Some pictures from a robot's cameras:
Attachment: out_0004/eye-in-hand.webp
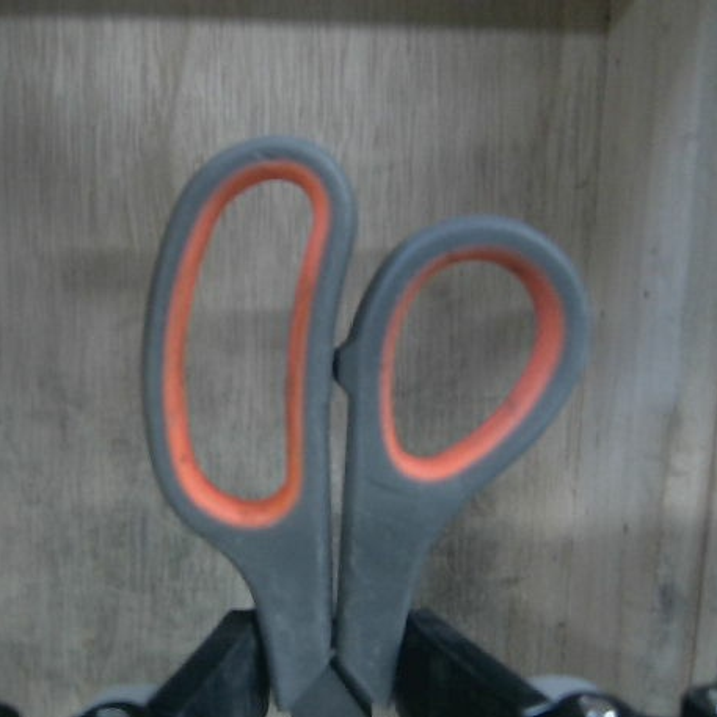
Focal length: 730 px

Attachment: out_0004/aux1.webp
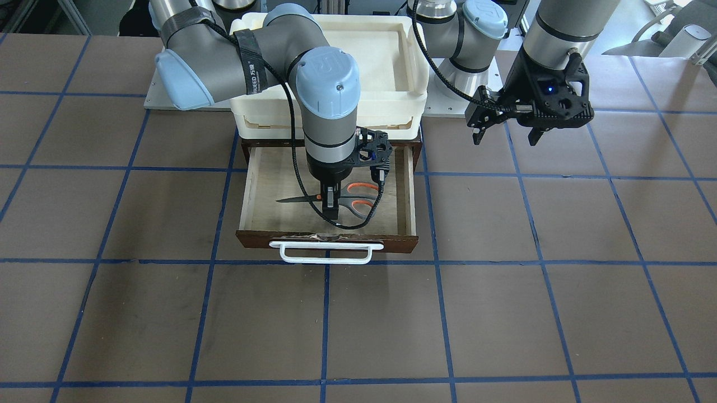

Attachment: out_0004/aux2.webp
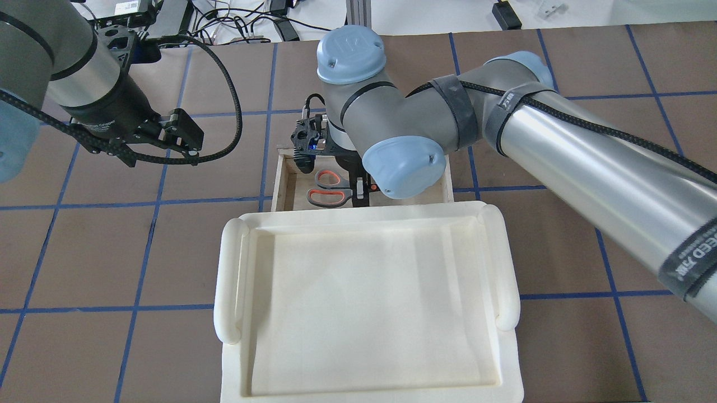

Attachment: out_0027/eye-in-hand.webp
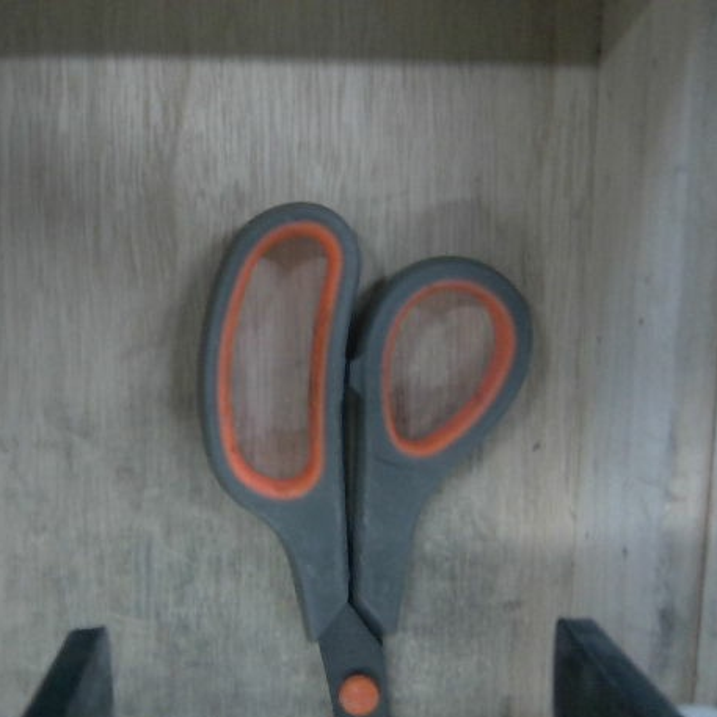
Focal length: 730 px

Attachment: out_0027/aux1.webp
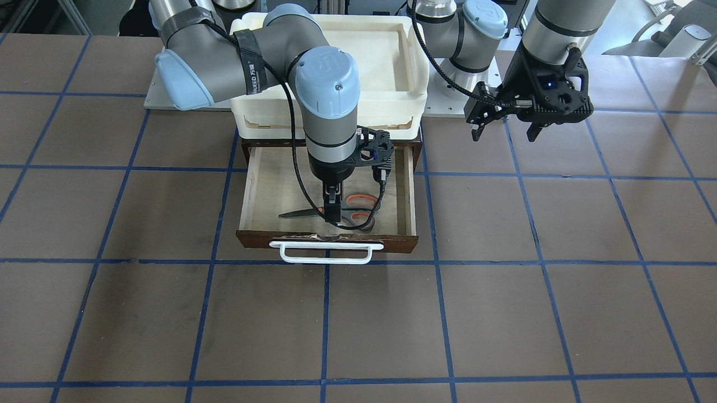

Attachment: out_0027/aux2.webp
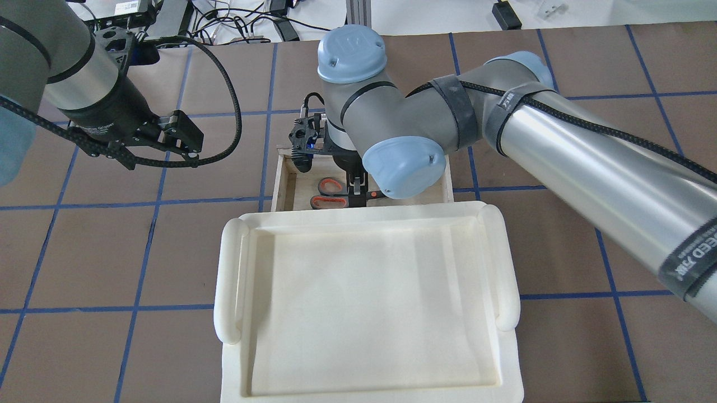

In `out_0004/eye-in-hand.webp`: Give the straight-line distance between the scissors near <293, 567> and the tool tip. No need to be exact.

Something like 4 centimeters.

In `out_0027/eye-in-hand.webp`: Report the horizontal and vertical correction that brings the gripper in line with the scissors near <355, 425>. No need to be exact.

The move is 1 centimeter right and 4 centimeters up.

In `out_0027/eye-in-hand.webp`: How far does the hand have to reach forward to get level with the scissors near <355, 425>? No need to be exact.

2 centimeters along the approach axis.

